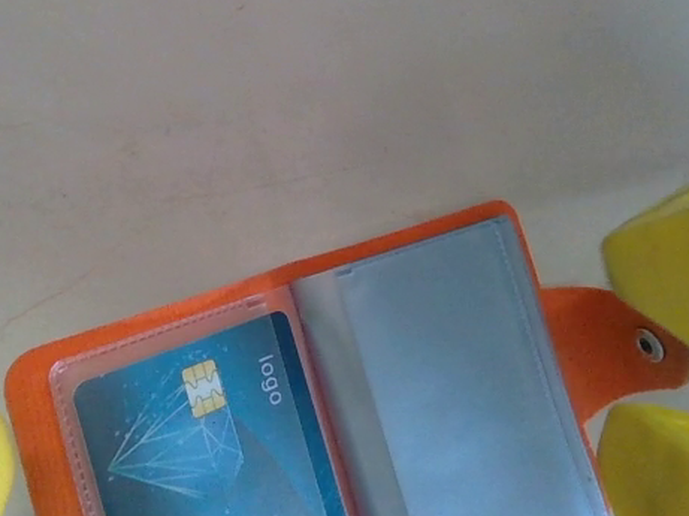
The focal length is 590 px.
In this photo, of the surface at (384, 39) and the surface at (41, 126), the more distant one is the surface at (384, 39).
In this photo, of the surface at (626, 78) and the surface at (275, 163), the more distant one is the surface at (626, 78).
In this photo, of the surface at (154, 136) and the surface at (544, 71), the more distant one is the surface at (544, 71).
